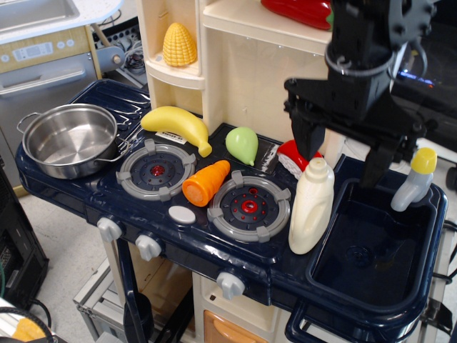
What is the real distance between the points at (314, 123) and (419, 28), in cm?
10.0
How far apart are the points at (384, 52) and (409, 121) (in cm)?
5.5
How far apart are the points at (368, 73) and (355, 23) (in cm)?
3.0
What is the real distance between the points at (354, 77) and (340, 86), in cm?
2.2
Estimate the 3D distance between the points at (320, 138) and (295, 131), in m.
0.034
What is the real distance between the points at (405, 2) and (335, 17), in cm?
3.7
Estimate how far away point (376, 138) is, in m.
0.301
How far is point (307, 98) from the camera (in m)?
0.307
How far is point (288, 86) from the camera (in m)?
0.316
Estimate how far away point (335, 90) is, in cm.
28.1
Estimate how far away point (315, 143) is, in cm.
35.4
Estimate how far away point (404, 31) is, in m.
0.236
